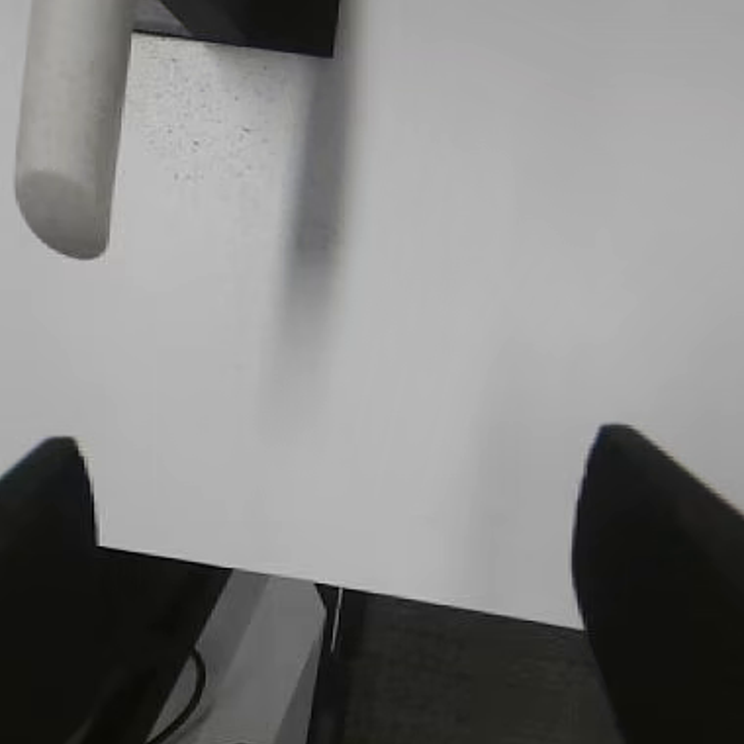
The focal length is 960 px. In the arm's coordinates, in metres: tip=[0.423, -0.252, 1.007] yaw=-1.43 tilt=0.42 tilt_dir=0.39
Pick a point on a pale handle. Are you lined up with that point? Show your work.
Pale handle: pixel (77, 59)
Spot straight below the gripper: (394, 362)
Gap right in the picture: about -0.059 m
Gap up in the picture: about 0.074 m
Picture right, in the arm's axes = (cos(yaw), sin(yaw)) = (cos(-1.43), sin(-1.43)) = (0.140, -0.990)
Picture up, in the arm's axes = (-sin(yaw), cos(yaw)) = (0.990, 0.140)
Move = gap right * picture right + gap up * picture up = -0.059 * (0.140, -0.990) + 0.074 * (0.990, 0.140) = (0.065, 0.069) m
New position = tip + move = (0.423, -0.252) + (0.065, 0.069) = (0.488, -0.183) m
Length of the move = sqrt(0.065^2 + 0.069^2) = 0.095 m
Lined up (within 0.02 m)? 0.095 >= 0.02, so no
